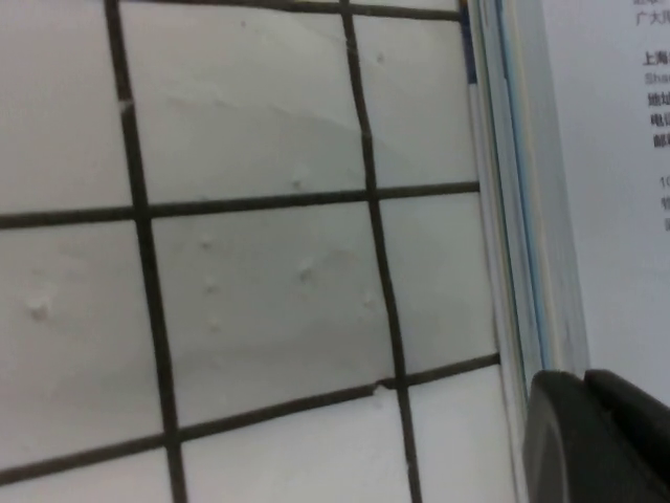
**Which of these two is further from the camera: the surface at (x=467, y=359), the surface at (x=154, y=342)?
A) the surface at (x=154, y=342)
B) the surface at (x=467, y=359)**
B

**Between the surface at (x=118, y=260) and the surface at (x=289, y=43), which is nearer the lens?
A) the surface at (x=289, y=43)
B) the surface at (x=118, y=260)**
B

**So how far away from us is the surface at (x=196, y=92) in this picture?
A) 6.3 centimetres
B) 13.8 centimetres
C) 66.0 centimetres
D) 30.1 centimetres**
B

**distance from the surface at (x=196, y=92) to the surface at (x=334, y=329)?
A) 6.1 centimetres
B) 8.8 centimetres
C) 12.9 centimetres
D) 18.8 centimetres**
A

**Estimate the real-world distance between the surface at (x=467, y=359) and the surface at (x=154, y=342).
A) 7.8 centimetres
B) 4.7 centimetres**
A

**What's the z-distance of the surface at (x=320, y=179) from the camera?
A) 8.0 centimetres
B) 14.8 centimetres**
B

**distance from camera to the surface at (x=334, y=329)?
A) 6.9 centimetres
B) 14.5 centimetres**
B

